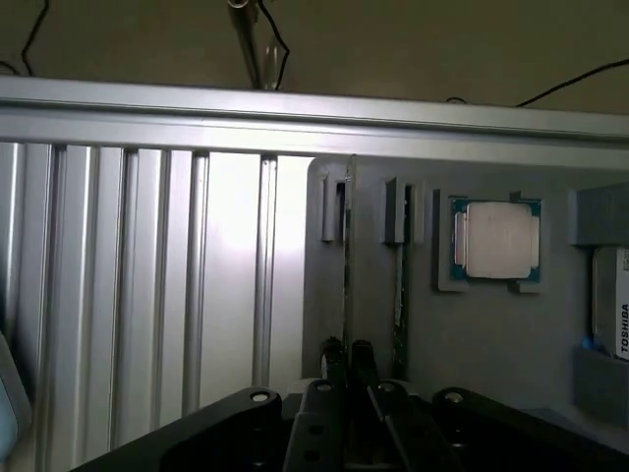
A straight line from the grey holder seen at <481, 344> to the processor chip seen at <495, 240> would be 6 centimeters long.
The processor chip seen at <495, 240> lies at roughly 21 centimeters from the camera.
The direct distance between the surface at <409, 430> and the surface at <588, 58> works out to 146 centimeters.
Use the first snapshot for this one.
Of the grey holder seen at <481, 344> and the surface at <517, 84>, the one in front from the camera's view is the grey holder seen at <481, 344>.
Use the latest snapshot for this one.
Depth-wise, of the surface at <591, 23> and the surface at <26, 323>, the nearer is the surface at <26, 323>.
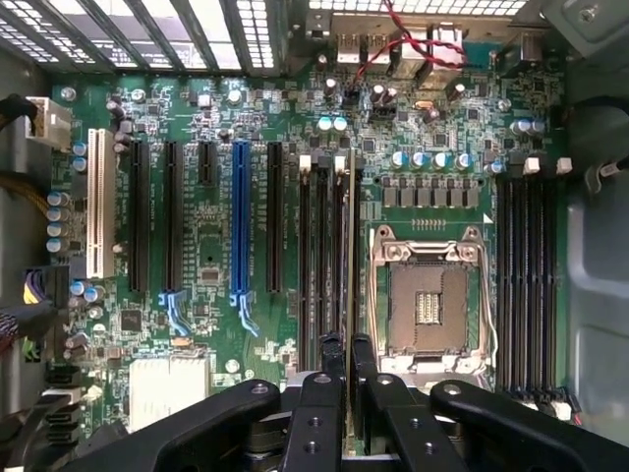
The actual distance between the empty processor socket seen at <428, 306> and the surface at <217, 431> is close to 18 centimeters.
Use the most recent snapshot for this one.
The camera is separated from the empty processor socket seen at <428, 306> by 24 centimeters.
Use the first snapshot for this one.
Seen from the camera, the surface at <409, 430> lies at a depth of 8 centimeters.
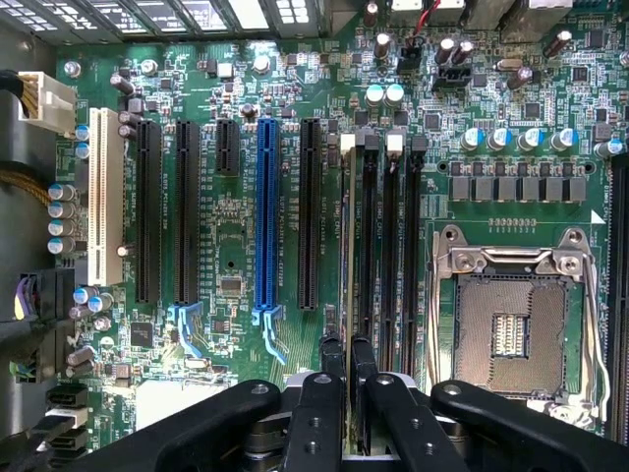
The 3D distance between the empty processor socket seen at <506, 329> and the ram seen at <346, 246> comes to 9 centimeters.
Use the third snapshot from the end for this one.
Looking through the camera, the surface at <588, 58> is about 115 centimeters away.
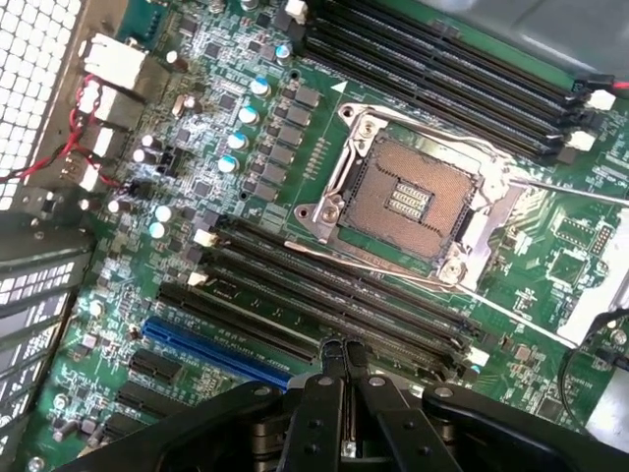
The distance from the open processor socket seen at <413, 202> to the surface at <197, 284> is 12 centimeters.
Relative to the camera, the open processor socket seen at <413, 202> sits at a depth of 20 centimeters.
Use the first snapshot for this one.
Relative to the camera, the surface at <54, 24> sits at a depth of 105 centimeters.
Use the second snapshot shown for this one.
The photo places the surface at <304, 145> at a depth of 24 centimeters.
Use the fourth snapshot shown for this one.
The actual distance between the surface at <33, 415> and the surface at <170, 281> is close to 11 centimeters.
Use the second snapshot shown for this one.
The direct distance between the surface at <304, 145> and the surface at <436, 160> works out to 8 centimeters.
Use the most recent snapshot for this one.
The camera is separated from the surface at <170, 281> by 21 centimeters.
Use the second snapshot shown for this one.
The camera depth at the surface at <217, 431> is 9 centimeters.
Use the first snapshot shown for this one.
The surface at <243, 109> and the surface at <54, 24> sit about 118 centimeters from each other.
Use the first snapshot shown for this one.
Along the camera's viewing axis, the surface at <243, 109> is 22 centimeters out.
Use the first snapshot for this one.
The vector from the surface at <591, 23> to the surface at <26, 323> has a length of 154 centimeters.
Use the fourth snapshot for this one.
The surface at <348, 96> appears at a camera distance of 20 centimeters.
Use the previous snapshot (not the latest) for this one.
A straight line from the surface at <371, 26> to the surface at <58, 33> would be 15 centimeters long.
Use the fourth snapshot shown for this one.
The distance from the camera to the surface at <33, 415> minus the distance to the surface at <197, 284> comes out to 3 centimeters.
